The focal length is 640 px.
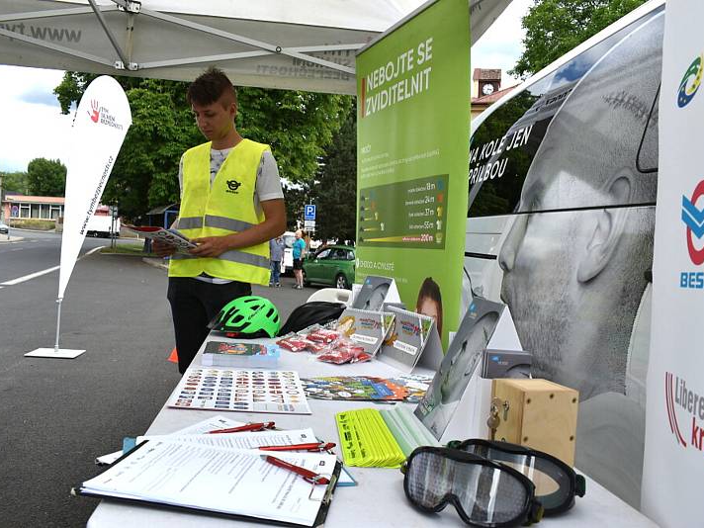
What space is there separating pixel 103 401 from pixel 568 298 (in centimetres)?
437

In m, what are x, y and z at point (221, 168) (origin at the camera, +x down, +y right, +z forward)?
(-0.43, -0.59, 2.91)

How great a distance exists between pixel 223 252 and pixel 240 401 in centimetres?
117

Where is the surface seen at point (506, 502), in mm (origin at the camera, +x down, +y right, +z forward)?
(387, 251, 1043)

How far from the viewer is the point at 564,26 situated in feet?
87.5

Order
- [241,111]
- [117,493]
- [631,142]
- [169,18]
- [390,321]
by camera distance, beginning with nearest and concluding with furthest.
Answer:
[117,493] → [631,142] → [390,321] → [169,18] → [241,111]

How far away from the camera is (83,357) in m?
7.33

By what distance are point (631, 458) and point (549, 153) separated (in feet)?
4.58

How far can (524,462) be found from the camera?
3.79 ft

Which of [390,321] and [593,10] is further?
[593,10]

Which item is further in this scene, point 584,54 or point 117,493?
point 584,54

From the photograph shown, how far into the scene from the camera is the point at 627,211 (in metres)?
2.11

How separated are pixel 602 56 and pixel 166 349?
6.77 m

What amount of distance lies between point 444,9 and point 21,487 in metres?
3.36

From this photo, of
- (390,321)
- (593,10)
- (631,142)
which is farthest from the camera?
(593,10)

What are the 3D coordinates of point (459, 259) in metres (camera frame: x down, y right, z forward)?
(-0.02, 0.49, 2.94)

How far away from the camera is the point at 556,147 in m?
2.76

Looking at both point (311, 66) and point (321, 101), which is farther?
point (321, 101)

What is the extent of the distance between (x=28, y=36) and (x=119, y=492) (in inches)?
175

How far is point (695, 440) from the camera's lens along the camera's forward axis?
1.00 m

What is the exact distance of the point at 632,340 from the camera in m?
2.00

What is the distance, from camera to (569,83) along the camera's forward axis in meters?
2.77

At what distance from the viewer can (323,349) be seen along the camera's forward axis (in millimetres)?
2657
